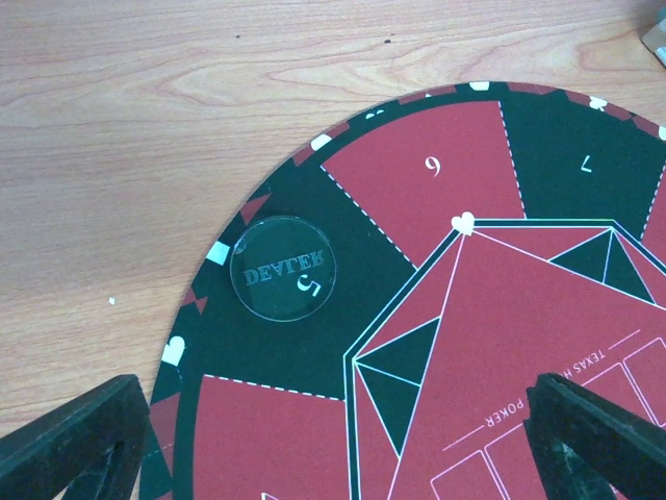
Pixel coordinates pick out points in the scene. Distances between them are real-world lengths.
Judging from the image, how far is pixel (101,166) from pixel (159,81)?
About 65 mm
Tell me the distance between the camera and pixel (101,166).
About 235 mm
Tell me how far into the scene pixel (475,372) sits, measured from the camera.
About 241 mm
What's the distance from my viewpoint to pixel (298,388)?
About 222 mm
Can you tell how far pixel (128,270) is from the camera?
About 225 mm
Guess how far pixel (159,81) is from the lens.
About 253 mm
Which is at a greater distance from the camera, pixel (398,107) or pixel (196,277)?
Pixel (398,107)
